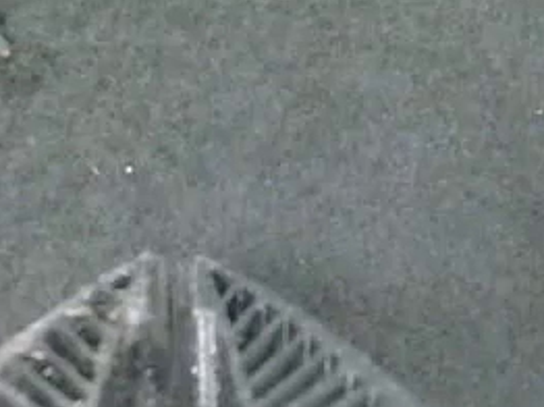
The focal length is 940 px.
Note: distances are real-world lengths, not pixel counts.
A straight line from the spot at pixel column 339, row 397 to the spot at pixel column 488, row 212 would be 68 mm long.
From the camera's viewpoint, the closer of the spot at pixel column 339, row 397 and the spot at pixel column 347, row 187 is the spot at pixel column 339, row 397.
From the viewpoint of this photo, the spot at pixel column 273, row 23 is 158 mm away.
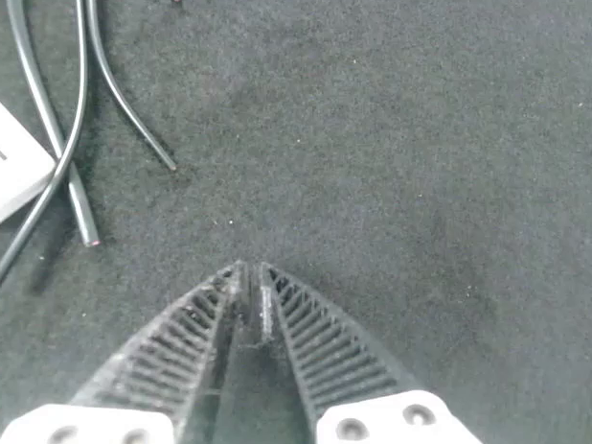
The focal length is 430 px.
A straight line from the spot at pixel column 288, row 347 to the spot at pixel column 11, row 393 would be 87 mm long.
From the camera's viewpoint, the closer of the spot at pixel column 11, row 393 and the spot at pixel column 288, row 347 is the spot at pixel column 288, row 347.
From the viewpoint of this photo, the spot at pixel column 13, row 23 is 141 mm away.
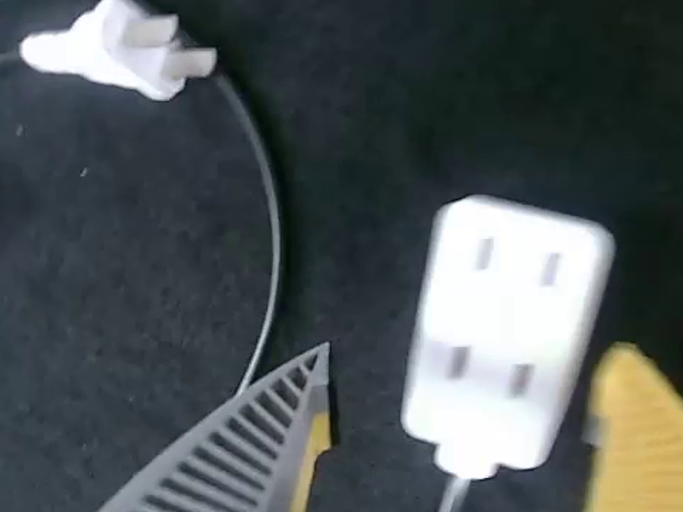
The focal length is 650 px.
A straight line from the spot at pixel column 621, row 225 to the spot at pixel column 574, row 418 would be 44 mm long.
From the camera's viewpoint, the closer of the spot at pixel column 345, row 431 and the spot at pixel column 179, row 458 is the spot at pixel column 179, row 458.
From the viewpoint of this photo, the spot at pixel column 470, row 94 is 147 mm away.
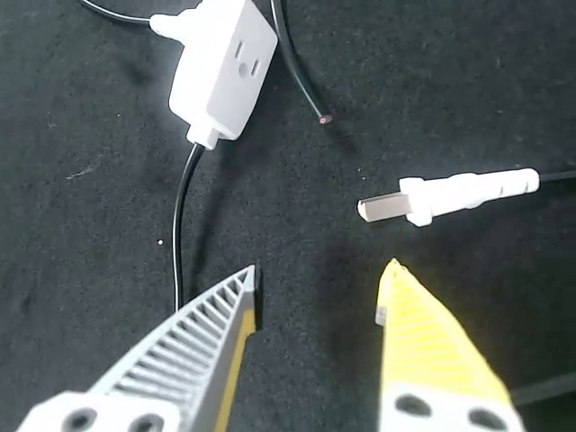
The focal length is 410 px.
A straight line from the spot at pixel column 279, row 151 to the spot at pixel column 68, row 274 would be 112 mm long.
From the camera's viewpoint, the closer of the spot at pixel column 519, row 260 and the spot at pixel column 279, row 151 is the spot at pixel column 519, row 260.
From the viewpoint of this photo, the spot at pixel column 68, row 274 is 188 mm away.
